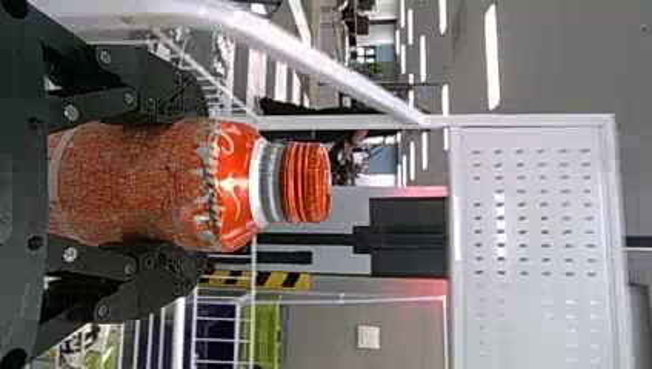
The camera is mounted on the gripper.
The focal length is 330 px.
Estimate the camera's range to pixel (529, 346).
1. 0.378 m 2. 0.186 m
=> 1
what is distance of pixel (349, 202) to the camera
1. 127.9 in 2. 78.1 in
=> 2
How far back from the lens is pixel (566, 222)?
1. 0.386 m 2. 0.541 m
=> 1
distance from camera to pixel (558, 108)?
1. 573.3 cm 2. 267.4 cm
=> 2
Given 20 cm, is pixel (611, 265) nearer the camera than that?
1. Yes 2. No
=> 2
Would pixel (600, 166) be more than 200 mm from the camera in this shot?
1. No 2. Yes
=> 2
